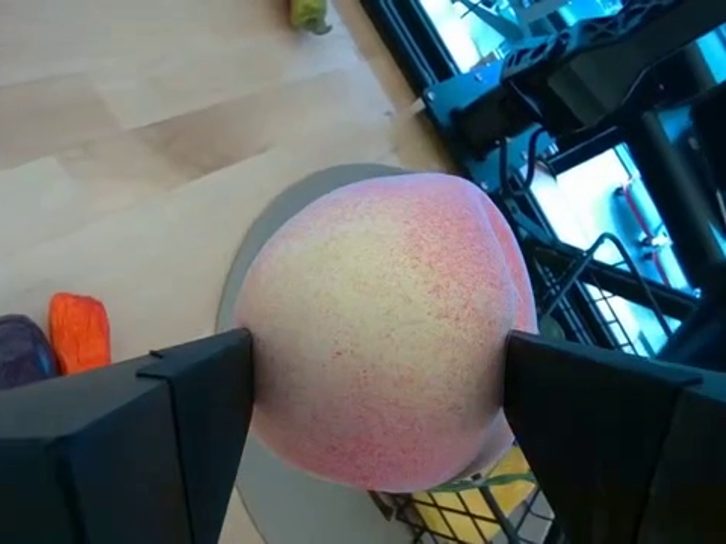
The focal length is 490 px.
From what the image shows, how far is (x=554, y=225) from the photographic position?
0.621 m

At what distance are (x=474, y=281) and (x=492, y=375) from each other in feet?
0.070

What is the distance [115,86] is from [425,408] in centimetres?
33.2

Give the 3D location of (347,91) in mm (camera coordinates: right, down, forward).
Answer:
(-16, -180, 488)

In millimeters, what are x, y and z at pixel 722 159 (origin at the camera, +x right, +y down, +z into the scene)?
(111, -35, 158)

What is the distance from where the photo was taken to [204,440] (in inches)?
3.16

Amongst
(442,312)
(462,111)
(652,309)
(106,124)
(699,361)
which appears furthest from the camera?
(462,111)

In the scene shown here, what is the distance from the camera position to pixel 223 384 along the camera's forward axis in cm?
9.0

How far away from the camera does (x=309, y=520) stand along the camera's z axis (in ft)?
1.057

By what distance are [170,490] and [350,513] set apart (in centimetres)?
30.9

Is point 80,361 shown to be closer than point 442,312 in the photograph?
No

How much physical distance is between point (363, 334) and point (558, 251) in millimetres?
467

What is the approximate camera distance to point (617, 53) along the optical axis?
41.7cm

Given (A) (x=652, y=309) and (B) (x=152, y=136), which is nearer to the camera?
(B) (x=152, y=136)

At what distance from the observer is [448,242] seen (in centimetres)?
11.5

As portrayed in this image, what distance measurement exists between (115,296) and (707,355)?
28.7 centimetres

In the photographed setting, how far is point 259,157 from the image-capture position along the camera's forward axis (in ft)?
1.286

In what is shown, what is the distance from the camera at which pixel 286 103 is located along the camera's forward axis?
1.413 ft

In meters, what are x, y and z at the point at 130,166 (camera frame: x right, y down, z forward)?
(-0.156, -0.071, 0.320)

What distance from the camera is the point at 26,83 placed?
292 millimetres

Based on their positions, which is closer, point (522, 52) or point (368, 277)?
point (368, 277)

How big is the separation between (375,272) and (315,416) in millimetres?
35

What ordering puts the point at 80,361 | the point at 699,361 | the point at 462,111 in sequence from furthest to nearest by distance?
the point at 462,111 → the point at 80,361 → the point at 699,361
